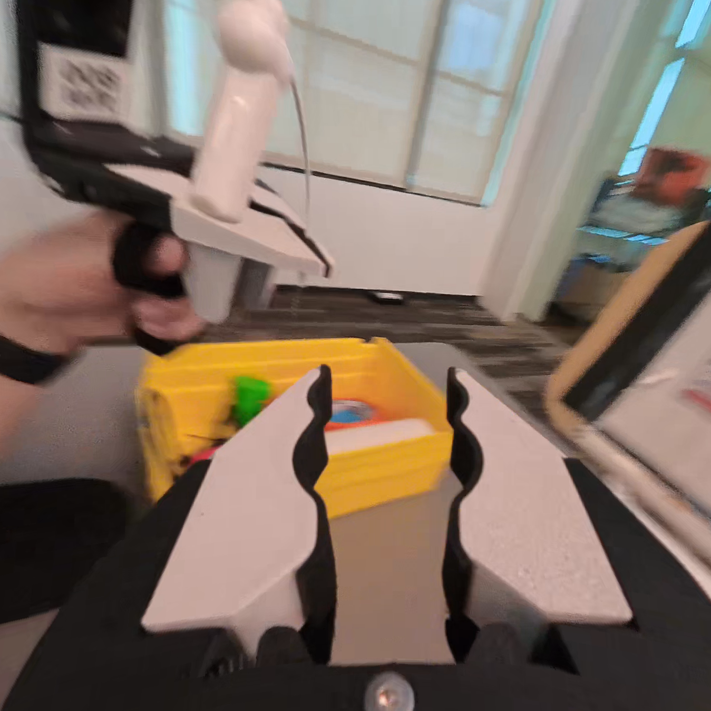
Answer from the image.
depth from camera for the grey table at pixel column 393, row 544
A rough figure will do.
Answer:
approximately 0.41 m
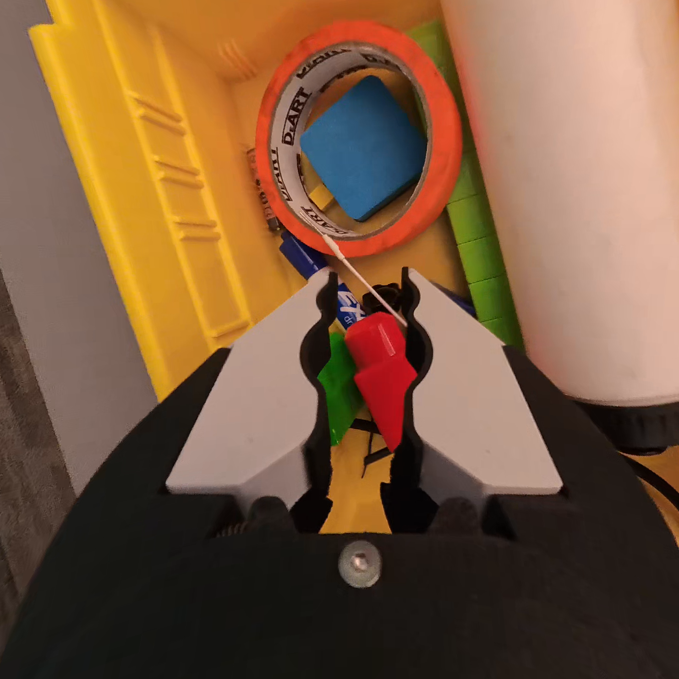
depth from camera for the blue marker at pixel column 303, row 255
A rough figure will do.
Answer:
approximately 0.20 m
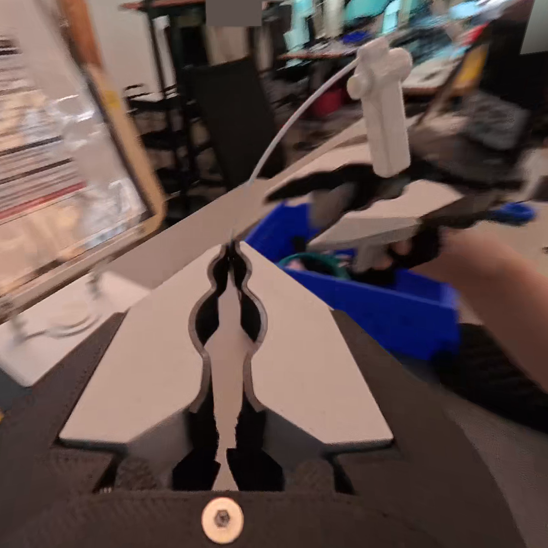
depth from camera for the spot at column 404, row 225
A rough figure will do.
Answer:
approximately 0.21 m
